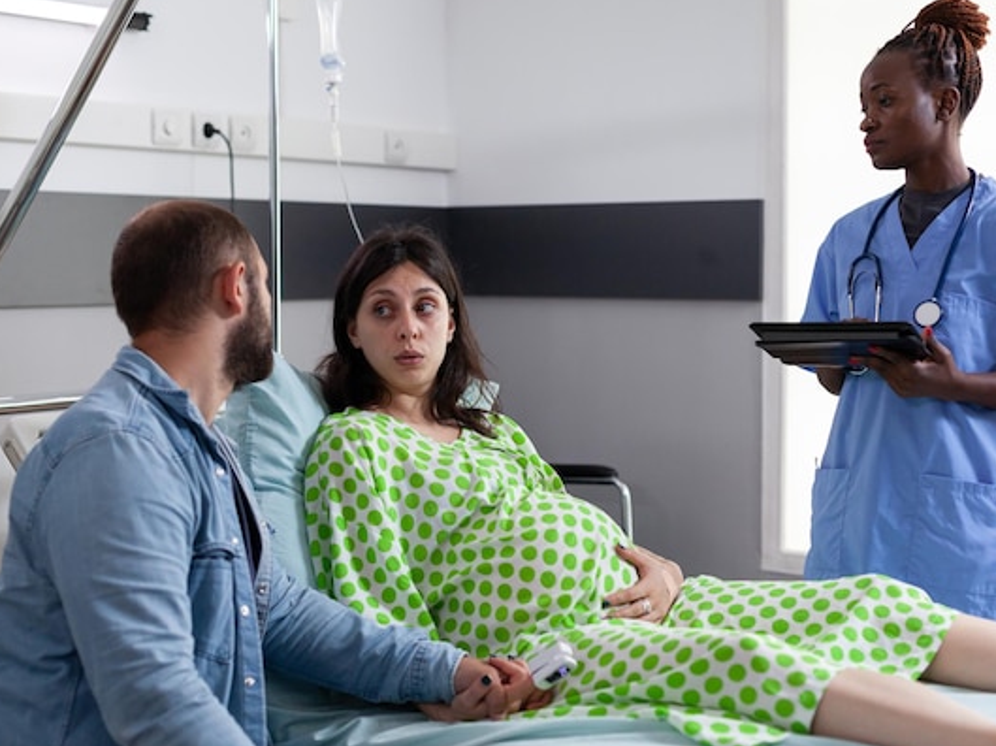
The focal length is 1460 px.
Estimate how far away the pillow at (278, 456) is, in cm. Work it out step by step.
Opposite edges: (284, 357), (273, 557)
True span ~ 32.5 cm
Apparent span = sqrt((284 - 273)**2 + (557 - 357)**2) = 200 px
Distance = focal length * true span / apparent span = 1460 * 32.5 / 200 = 237.2 cm
